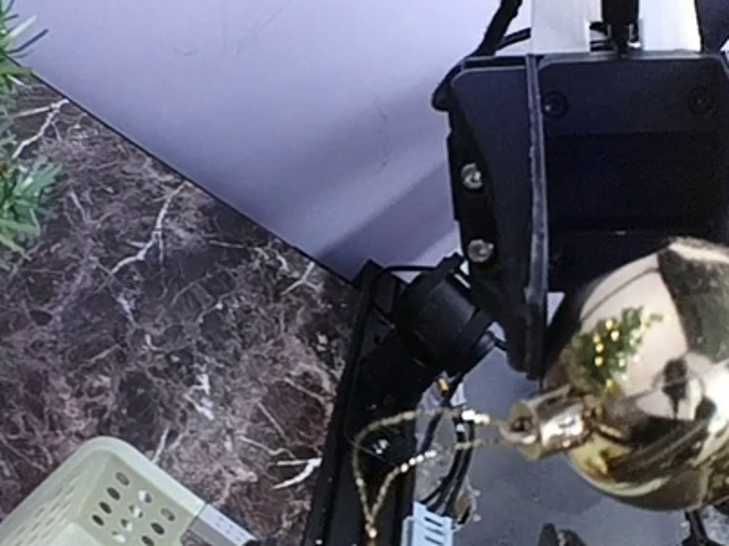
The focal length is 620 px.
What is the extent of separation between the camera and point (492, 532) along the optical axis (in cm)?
52.2

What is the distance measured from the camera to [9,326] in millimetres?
391

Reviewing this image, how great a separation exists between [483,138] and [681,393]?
0.240ft

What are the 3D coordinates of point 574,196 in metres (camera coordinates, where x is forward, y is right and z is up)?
(0.166, 0.059, 0.021)

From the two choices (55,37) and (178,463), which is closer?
(178,463)

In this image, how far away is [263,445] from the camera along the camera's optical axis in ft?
1.50

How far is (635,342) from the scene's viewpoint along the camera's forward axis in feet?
0.28

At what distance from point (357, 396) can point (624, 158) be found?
1.398 ft

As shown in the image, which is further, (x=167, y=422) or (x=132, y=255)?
(x=132, y=255)

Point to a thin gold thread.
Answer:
(371, 532)

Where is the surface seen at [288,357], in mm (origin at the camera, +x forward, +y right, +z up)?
(555, -69, -76)

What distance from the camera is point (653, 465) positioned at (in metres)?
0.08

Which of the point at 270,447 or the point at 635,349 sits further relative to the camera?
the point at 270,447

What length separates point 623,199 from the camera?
16.2 cm

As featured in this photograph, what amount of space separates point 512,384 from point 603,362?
0.68 meters

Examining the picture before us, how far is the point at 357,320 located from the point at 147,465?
1.263 ft

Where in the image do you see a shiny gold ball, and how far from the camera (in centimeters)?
(675, 376), 8.1 centimeters

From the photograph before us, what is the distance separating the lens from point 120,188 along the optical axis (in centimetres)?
58.1

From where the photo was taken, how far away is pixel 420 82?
0.66 metres
